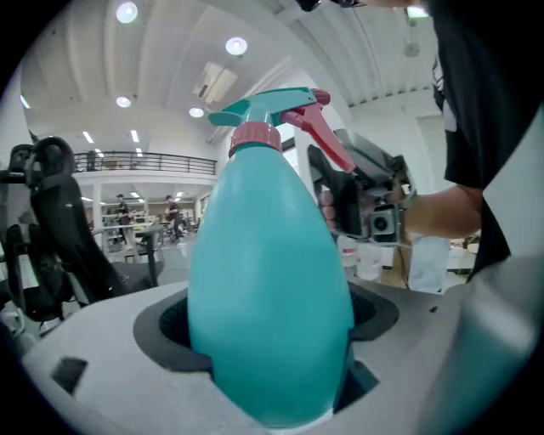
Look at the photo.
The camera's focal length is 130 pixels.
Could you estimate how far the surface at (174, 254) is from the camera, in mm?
2520 mm
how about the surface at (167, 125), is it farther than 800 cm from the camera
no
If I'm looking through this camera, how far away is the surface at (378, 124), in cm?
148.2 cm
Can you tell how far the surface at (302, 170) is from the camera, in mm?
2704 mm
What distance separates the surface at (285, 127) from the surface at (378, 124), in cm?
250.1 cm
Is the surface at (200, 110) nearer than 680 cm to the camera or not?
yes
